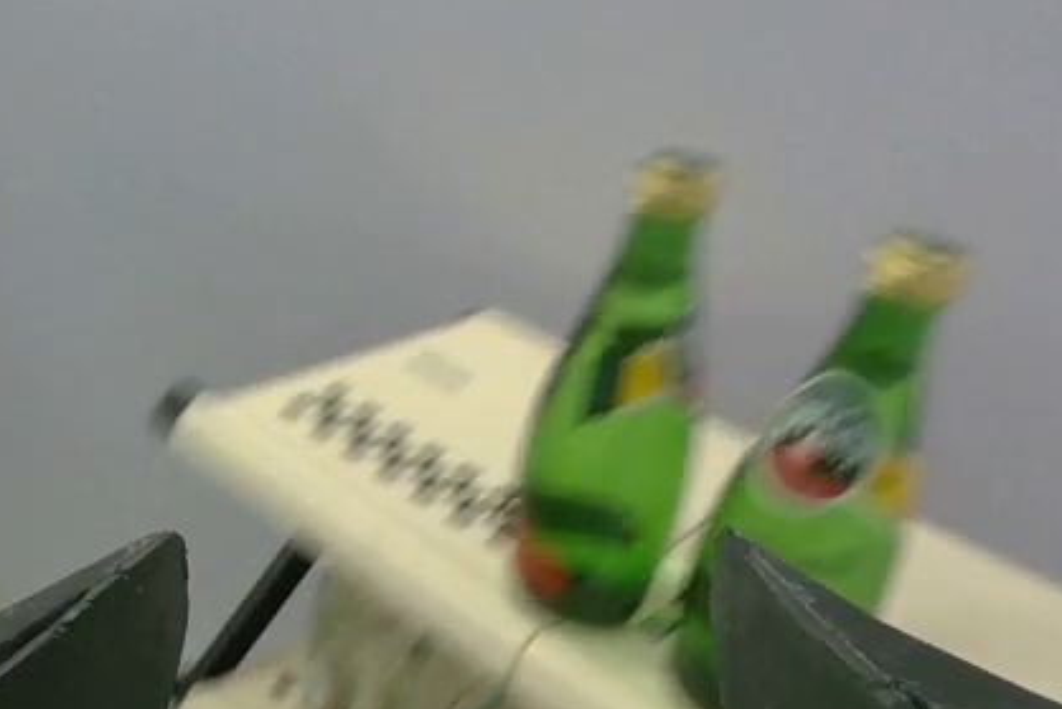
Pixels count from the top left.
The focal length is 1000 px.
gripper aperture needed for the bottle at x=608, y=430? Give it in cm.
~5.3 cm
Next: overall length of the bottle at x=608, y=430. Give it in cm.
~17.8 cm
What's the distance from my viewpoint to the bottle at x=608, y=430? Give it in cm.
~35.8 cm
